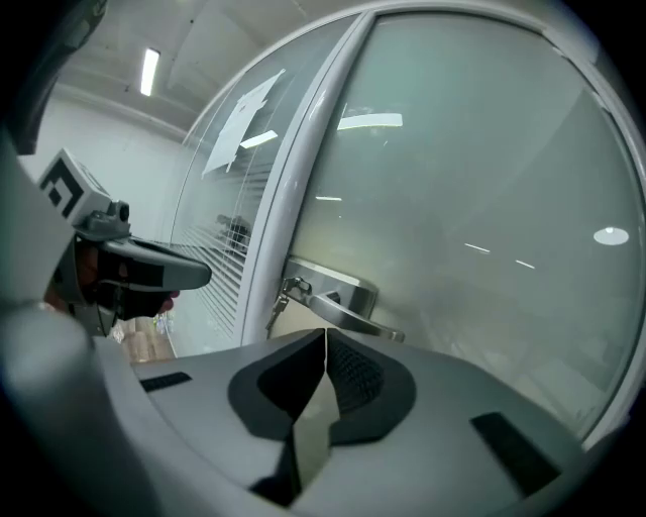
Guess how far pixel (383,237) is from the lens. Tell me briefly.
The z-distance from the camera to pixel (383,237) is 22.1cm.
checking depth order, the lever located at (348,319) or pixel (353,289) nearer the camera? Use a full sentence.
Out of the lever located at (348,319) and pixel (353,289), closest to the camera is the lever located at (348,319).
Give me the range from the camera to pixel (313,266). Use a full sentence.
From where the picture was taken, pixel (313,266) is about 26.2cm away.
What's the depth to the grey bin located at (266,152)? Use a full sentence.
I'd need a view that shows the grey bin, and this one doesn't.
